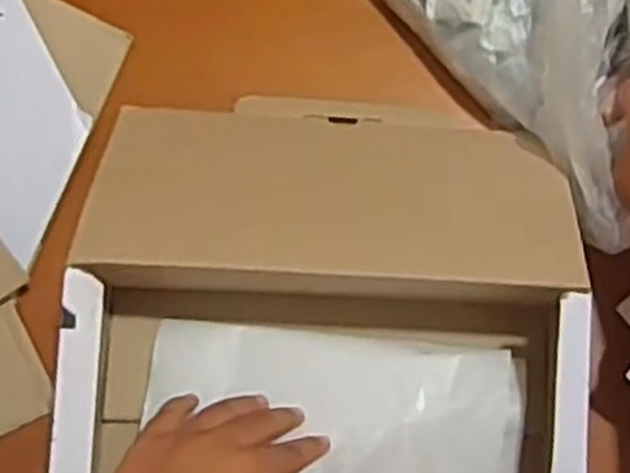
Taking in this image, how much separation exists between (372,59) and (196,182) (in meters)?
0.152

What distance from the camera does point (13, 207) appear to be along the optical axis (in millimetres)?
596

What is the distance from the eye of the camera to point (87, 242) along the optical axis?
1.681ft

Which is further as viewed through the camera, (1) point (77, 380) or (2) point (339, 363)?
(2) point (339, 363)

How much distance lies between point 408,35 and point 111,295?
25.5 cm

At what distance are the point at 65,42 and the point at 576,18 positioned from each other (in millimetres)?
317

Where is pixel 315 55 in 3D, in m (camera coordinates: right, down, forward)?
(0.001, -0.120, 0.628)

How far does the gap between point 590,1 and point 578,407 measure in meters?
0.223

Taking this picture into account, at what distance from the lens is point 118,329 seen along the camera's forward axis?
23.09 inches

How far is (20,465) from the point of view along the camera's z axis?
0.580 meters

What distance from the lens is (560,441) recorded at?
0.470 m

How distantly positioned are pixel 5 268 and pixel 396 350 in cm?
24.5

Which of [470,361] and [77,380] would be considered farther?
[470,361]

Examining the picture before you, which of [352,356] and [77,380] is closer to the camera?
[77,380]

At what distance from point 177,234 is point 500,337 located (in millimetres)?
208

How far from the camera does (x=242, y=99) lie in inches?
24.15

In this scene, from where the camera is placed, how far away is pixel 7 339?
585mm

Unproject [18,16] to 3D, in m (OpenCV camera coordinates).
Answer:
(-0.183, -0.136, 0.607)

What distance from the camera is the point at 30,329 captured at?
0.590 metres

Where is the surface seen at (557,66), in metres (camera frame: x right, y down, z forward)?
(0.140, -0.097, 0.530)

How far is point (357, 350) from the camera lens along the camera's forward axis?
559mm
